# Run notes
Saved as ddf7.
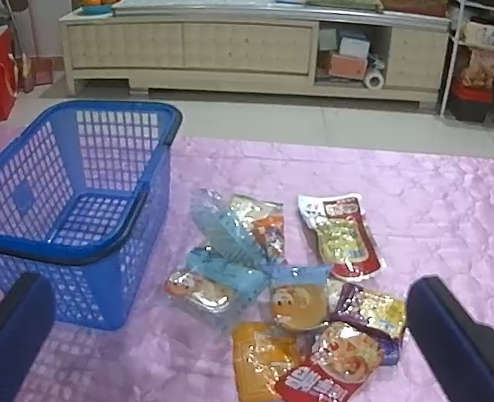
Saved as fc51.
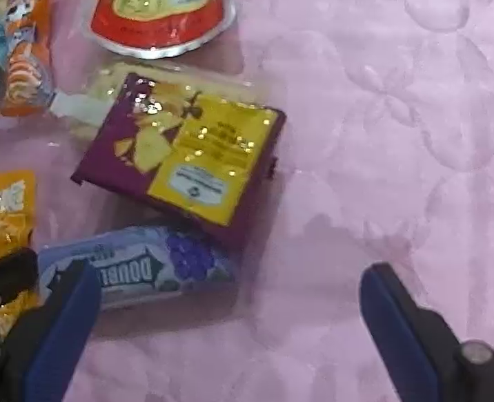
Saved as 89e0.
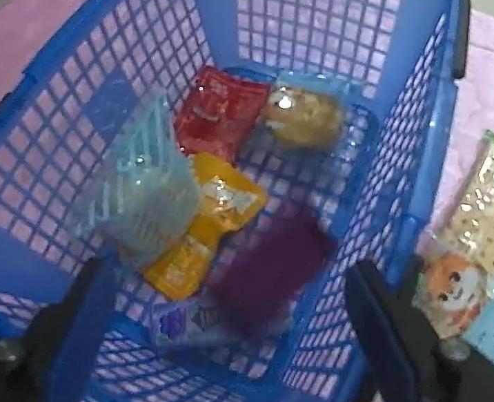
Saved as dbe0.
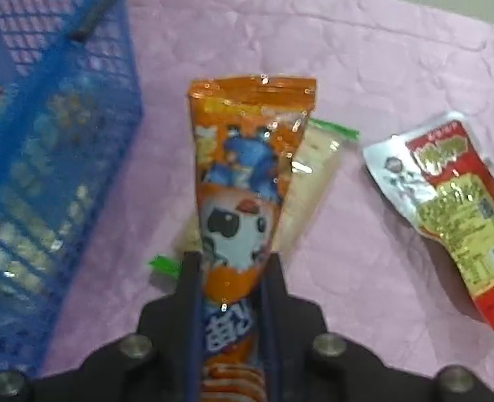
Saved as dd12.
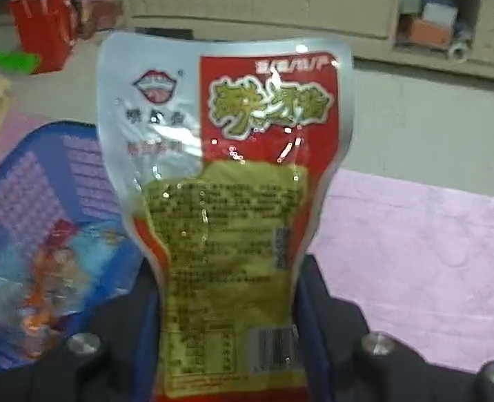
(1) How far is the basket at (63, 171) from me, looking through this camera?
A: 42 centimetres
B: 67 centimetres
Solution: A
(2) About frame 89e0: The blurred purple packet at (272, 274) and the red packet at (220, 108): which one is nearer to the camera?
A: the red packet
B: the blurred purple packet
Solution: B
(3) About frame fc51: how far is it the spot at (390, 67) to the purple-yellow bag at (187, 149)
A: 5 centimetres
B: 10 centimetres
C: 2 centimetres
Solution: B
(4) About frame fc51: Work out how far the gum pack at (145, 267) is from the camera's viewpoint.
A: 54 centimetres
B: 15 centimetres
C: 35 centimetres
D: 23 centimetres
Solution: B
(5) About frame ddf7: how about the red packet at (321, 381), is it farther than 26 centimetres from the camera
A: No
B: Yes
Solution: B
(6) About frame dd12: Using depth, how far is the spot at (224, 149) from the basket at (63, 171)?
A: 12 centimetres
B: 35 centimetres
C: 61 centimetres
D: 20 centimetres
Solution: B
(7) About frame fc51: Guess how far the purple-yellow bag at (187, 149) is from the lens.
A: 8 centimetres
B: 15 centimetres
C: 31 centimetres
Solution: B
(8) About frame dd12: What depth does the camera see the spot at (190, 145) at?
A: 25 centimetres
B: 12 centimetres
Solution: B
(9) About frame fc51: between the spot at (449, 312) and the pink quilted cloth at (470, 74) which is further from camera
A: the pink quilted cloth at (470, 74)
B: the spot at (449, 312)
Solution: A
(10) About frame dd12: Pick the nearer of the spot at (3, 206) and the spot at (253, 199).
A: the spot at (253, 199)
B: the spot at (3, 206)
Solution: A
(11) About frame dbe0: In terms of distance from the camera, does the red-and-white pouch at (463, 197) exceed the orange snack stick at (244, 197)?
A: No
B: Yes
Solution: B
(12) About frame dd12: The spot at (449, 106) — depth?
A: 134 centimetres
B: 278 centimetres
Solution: A
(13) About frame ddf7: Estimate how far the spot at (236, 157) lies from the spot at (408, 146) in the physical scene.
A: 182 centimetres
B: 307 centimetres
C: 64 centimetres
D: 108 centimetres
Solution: D
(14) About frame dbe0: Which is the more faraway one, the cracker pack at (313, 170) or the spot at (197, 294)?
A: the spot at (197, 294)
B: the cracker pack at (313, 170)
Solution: B
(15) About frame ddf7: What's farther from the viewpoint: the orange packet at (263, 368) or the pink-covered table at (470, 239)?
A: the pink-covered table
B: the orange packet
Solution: A
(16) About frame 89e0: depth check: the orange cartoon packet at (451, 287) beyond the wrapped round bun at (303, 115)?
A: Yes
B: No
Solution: B
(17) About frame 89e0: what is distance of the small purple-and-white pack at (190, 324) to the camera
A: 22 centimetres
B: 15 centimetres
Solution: A
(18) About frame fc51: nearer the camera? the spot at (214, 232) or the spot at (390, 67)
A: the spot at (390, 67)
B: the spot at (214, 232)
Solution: B
